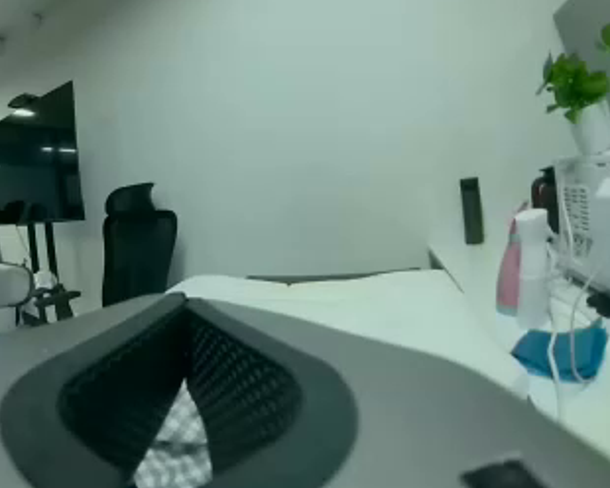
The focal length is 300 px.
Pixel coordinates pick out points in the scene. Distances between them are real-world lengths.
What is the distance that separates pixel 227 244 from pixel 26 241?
6.319ft

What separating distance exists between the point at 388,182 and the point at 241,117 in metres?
0.67

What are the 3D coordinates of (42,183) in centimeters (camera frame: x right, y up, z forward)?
(-130.2, 23.1, 108.4)

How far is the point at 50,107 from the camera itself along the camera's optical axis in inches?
38.15

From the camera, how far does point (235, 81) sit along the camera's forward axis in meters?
1.17

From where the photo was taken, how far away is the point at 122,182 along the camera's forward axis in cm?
141.1

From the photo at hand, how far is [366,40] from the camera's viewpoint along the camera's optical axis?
1044 millimetres

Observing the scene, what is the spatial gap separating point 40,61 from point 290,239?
7.721ft

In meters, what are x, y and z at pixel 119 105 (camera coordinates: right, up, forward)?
(-1.018, 0.760, 1.306)

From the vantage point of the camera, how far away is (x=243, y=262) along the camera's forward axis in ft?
4.47

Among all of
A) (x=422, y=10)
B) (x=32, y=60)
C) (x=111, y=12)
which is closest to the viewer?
(x=422, y=10)

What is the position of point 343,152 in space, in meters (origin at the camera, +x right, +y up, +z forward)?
(0.161, 0.345, 1.170)

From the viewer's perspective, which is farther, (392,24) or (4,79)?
(4,79)

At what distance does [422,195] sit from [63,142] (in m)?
1.57

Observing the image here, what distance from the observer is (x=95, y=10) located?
46.50 inches

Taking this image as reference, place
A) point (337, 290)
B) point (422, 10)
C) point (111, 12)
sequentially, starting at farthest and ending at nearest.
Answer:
point (111, 12) → point (422, 10) → point (337, 290)

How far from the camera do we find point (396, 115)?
1103 mm

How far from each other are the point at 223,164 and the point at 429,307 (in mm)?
1066

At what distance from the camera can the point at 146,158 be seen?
1344 millimetres

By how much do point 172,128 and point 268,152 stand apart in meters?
0.53

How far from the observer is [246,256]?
134.8cm

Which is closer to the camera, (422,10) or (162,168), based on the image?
(422,10)

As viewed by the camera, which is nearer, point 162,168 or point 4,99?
point 162,168
